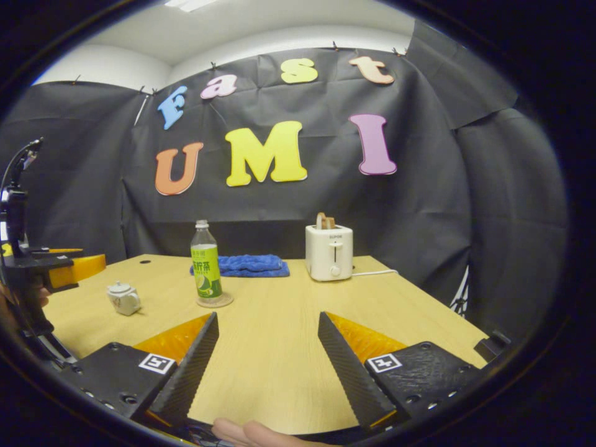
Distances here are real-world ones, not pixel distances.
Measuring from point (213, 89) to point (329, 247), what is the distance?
4.052ft

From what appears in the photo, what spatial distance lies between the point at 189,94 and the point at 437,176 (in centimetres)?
149.2

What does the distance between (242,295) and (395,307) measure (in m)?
0.370

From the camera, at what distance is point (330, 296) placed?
44.8 cm

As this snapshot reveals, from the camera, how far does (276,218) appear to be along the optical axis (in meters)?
0.790

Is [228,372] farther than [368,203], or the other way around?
[368,203]

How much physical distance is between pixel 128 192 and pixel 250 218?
0.876 m

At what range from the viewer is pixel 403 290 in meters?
0.428

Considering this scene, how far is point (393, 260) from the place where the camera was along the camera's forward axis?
72.3 centimetres

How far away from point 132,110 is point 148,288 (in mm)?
1559

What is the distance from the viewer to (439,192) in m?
0.644

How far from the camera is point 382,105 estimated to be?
2.260ft

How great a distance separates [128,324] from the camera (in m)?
0.235

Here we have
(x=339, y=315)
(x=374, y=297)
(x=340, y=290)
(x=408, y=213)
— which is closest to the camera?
(x=339, y=315)

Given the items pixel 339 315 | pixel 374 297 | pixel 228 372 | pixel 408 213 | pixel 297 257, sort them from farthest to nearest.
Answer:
pixel 297 257 > pixel 408 213 > pixel 374 297 > pixel 339 315 > pixel 228 372

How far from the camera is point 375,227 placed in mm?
739

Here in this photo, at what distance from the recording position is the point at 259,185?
0.809 meters

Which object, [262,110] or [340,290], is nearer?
[340,290]

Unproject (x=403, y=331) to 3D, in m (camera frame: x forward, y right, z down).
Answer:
(0.263, 0.192, 0.206)

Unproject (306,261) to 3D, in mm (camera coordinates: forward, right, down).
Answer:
(684, 31, 151)

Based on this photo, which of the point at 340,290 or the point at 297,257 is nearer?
the point at 340,290

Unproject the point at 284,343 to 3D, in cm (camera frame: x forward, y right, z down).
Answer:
(26.7, -1.6, 21.8)

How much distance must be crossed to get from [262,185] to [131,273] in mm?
682
